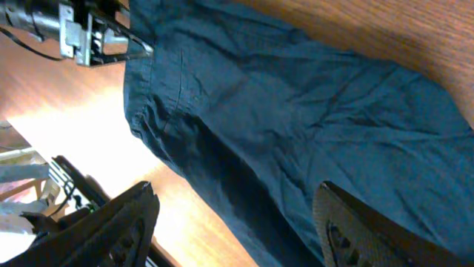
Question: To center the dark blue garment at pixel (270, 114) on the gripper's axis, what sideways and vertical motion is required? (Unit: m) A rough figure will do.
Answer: right by 0.04 meters; down by 0.03 meters

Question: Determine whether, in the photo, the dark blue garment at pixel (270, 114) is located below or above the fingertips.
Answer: above

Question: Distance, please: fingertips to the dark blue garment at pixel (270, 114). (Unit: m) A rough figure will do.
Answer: 0.22 meters

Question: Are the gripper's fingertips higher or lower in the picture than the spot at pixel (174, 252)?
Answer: higher

